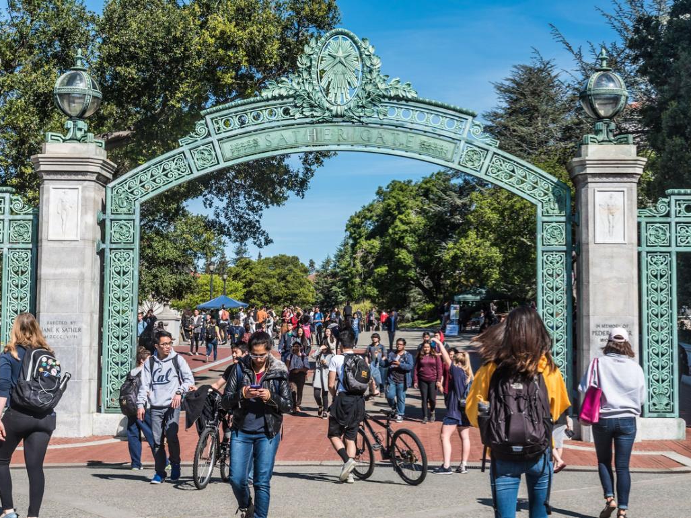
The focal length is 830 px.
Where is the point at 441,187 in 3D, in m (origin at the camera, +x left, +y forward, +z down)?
(-6.10, 52.63, -4.57)

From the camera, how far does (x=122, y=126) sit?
59.2 feet

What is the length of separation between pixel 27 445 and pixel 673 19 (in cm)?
2137

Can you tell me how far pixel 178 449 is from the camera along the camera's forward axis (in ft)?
29.3

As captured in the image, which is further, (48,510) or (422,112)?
(422,112)

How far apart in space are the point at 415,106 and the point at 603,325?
4353 mm

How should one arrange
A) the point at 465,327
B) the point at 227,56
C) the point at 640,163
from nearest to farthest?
the point at 640,163, the point at 227,56, the point at 465,327

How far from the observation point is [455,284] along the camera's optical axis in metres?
53.1

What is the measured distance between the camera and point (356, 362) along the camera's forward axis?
8984 millimetres

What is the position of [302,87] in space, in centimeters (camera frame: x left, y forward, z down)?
(67, 1292, -269)

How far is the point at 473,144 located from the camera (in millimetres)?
12797

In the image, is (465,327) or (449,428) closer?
(449,428)

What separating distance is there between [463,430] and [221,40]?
10983mm

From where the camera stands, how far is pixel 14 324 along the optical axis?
6780 millimetres

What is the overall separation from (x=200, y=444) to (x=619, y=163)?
23.7 feet

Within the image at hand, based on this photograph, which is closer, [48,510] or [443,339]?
[48,510]

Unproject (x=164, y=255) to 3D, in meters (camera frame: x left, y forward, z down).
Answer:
(4.43, 20.22, -0.09)

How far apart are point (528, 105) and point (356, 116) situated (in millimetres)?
31228

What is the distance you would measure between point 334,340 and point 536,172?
12686 mm

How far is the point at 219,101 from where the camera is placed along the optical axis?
18886mm

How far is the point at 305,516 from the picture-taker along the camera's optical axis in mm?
7388

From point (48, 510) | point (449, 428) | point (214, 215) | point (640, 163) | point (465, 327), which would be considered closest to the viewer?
point (48, 510)

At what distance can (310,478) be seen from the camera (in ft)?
30.6
